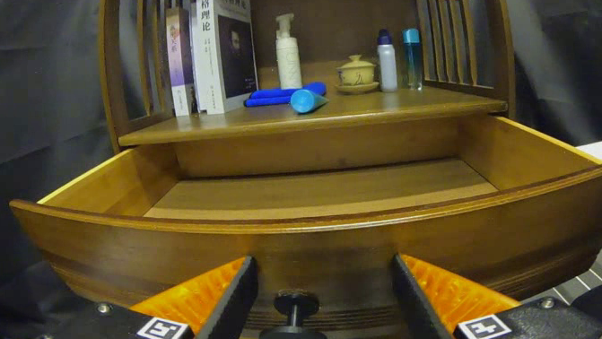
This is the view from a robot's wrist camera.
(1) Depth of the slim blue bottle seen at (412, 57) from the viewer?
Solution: It's about 51.2 centimeters away.
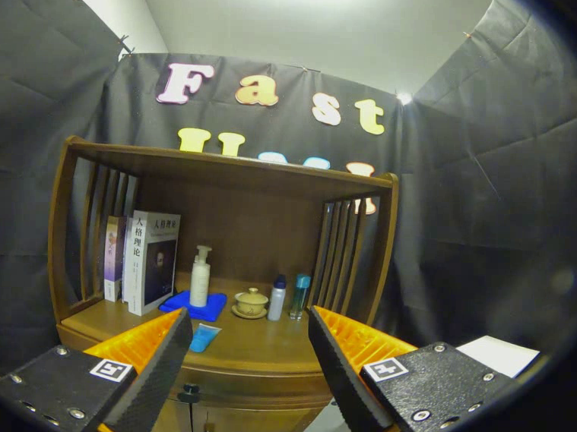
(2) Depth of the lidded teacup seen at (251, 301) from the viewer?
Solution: It's about 53.9 centimeters away.
